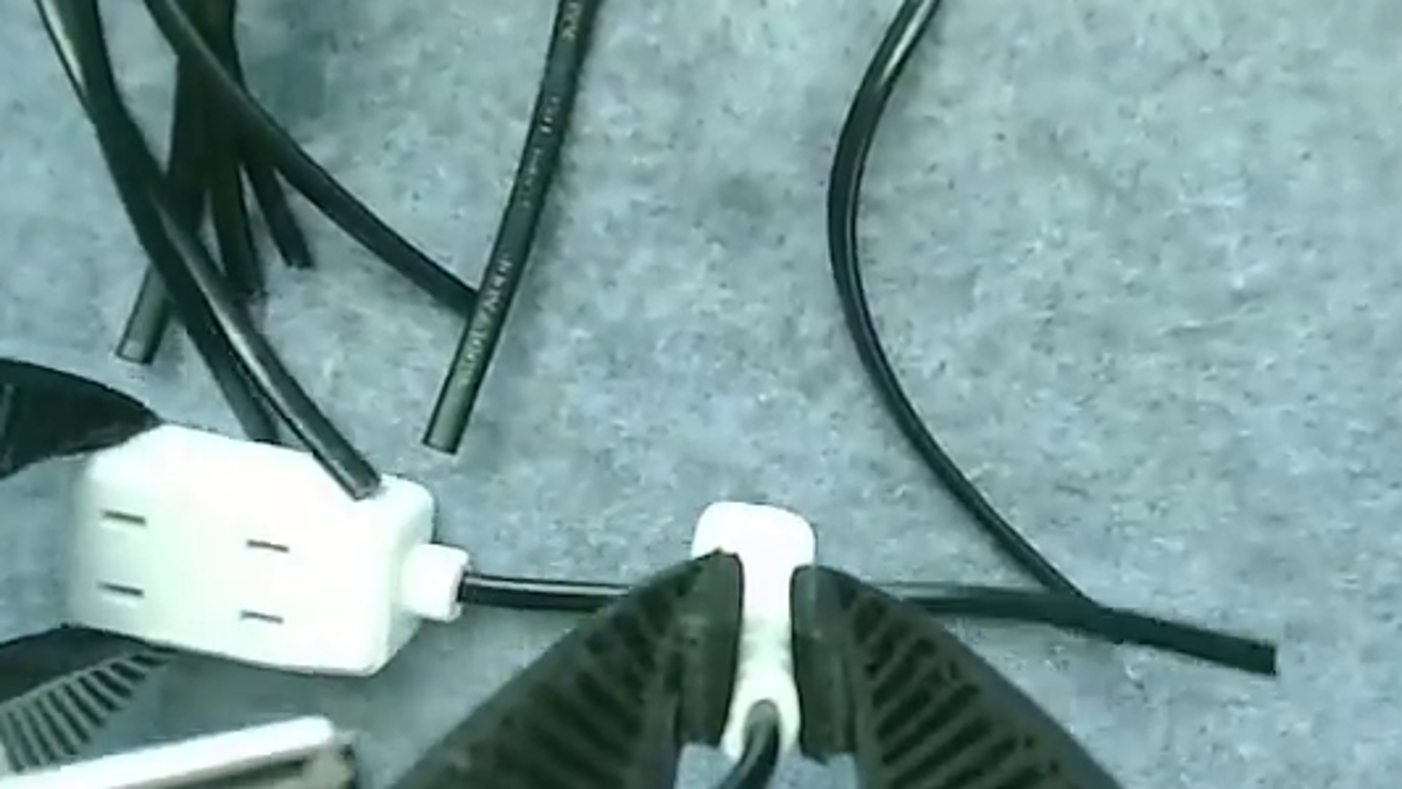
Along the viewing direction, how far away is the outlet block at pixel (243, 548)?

17.0 centimeters

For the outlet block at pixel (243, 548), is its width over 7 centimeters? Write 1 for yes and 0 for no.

0

